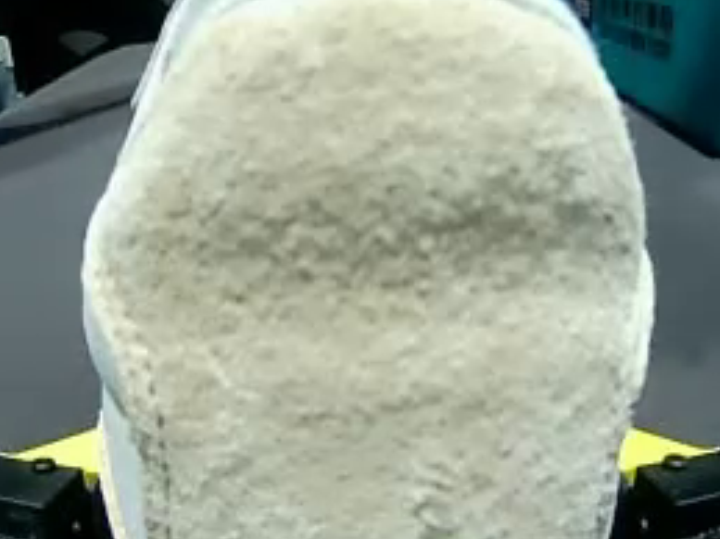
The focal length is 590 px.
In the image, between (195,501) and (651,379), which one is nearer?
(195,501)

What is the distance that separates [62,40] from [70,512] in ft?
9.09

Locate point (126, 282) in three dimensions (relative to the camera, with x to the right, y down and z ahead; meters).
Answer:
(-0.024, 0.002, 0.057)

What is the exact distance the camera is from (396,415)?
57mm

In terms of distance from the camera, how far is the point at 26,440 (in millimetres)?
154

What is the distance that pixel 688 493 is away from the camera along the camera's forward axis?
0.07 metres

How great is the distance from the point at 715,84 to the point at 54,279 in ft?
1.36

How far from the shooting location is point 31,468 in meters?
0.08

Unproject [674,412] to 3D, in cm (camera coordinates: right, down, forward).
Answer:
(9.5, 4.6, 15.8)

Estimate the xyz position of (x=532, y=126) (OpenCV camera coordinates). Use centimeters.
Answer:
(1.7, -1.4, 5.4)

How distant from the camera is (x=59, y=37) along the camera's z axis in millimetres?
2271

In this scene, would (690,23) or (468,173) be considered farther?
(690,23)

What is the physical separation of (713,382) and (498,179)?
0.16 m

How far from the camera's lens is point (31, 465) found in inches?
3.18

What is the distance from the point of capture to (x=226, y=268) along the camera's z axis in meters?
0.06

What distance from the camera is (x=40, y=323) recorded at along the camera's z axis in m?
0.21

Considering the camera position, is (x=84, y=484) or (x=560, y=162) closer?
(x=560, y=162)

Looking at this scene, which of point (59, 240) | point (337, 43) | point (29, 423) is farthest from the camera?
point (59, 240)

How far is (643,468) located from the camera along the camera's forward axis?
0.271 feet

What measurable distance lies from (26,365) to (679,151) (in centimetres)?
40.0

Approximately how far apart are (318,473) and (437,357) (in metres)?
0.02

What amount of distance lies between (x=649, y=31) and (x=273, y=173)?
473mm

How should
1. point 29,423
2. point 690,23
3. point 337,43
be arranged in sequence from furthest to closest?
point 690,23, point 29,423, point 337,43
